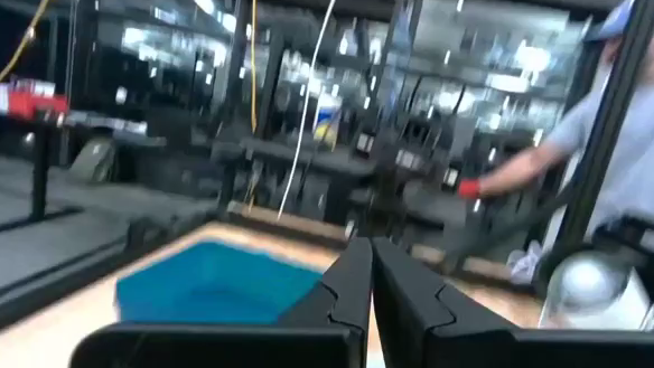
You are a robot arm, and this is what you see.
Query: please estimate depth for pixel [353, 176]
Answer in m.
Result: Around 1.143 metres
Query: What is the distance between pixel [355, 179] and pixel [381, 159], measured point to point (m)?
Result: Around 0.569 metres
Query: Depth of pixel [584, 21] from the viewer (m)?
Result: Around 3.149 metres
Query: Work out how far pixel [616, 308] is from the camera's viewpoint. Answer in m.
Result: Around 0.434 metres
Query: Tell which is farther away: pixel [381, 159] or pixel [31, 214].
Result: Pixel [31, 214]
